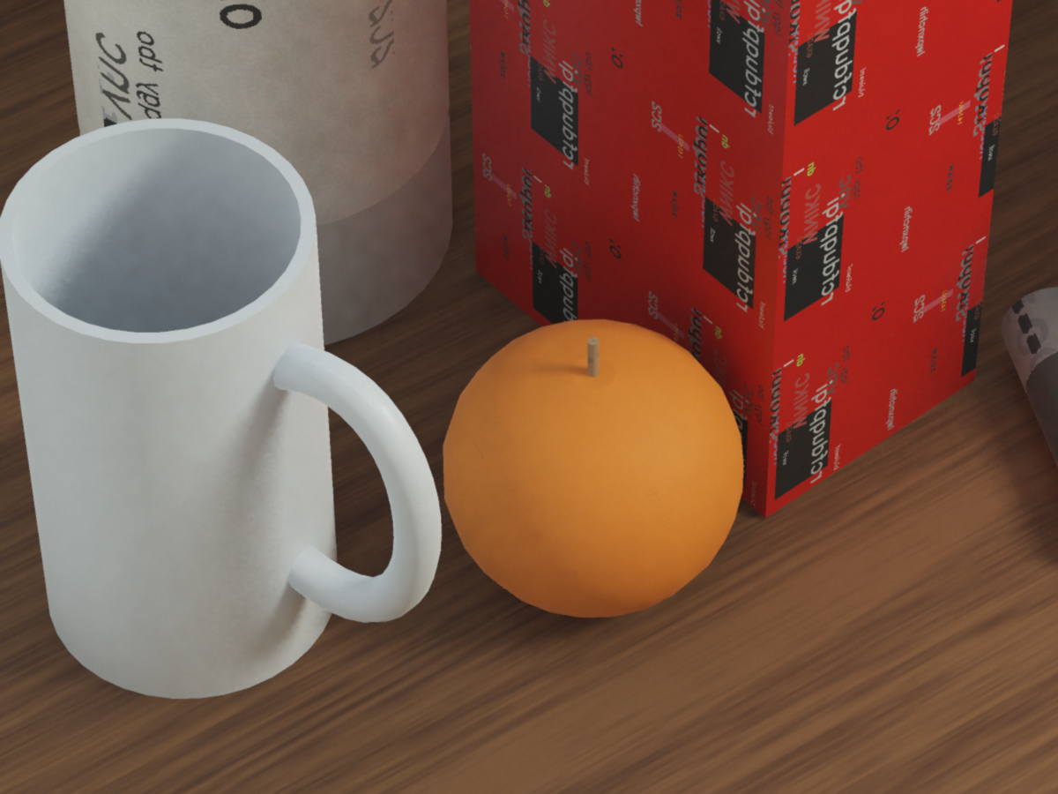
For this image, is the mug located at (192,418) less than 2 m away from the camera? Return a boolean. Answer: true
Can you tell how far pixel (808,484) is from the camera, in m? Answer: roughly 0.988 m
How far from the camera would you say pixel (786,125) is, in m? Answer: roughly 0.894 m
